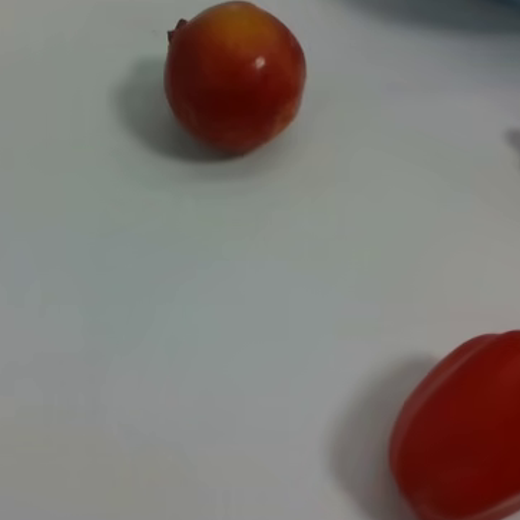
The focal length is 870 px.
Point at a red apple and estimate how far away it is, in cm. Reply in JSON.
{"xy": [234, 62], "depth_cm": 42.4}
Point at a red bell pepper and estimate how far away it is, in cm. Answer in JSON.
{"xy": [479, 441], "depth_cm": 30.8}
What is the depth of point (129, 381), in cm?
37.6
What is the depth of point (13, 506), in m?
0.341
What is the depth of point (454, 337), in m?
0.391
